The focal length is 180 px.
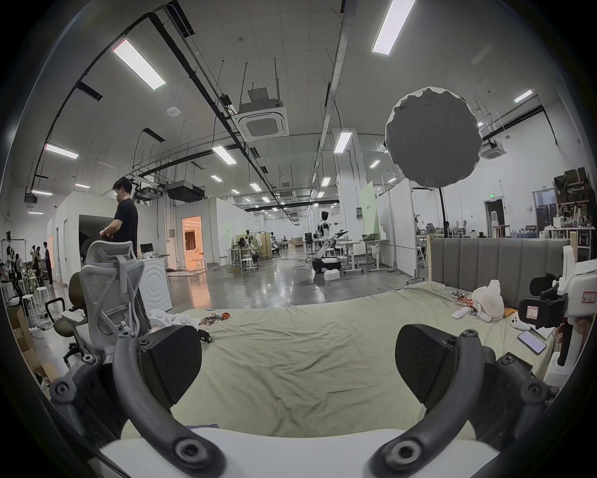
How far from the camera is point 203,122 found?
4416 mm

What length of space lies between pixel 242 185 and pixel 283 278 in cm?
539.8

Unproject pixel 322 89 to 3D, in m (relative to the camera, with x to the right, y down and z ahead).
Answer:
(0.680, -4.363, 3.880)

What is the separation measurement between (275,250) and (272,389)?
23.140 ft

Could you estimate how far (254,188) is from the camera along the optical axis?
7391 millimetres

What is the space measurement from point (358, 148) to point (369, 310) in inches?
270.13

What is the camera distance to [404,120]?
945 millimetres

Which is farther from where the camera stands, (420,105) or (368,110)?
(368,110)

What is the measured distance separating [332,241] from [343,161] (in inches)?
145.68

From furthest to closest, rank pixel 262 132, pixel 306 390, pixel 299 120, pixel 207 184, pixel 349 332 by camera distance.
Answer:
pixel 207 184, pixel 299 120, pixel 262 132, pixel 349 332, pixel 306 390

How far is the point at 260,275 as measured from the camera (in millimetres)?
4770

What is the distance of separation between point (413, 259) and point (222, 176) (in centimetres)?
813.3

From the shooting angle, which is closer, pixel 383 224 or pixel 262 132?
pixel 262 132

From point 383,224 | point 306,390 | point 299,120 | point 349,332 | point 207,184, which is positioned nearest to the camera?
point 306,390

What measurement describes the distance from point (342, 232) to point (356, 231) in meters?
1.809

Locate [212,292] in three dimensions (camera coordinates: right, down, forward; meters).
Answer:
(-1.810, 1.127, 3.309)

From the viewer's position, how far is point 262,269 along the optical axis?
19.033ft

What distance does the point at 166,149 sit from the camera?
5207 mm

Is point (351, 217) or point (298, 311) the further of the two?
point (351, 217)

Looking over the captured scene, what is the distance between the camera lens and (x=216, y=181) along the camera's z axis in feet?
24.465

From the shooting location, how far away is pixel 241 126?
2.971 meters

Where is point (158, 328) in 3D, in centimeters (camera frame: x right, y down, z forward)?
(-73.5, 46.4, 64.8)

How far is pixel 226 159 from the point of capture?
4.488 meters
